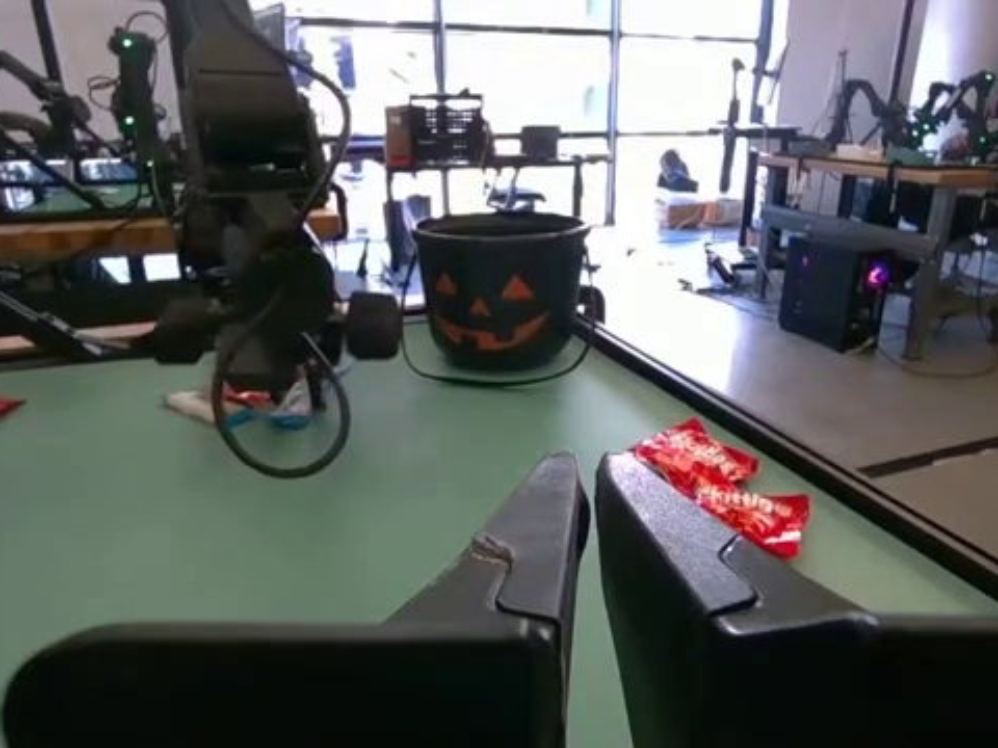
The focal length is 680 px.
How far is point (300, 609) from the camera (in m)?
0.340
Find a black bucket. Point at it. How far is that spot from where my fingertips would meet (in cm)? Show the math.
Where the fingertips would meet: at (601, 493), depth ≈ 10.9 cm
Black bucket: at (502, 258), depth ≈ 55.6 cm
Forward = object depth − fingertip depth = 55.6 − 10.9 = 44.7 cm
Right of the fingertips ≈ -3.8 cm
Down from the fingertips ≈ -11.5 cm
Distance = √(forward² + right² + down²) = √(44.7² + (-3.8)² + (-11.5)²) = 46.3 cm
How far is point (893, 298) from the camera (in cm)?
334.6
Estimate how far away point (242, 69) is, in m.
0.402
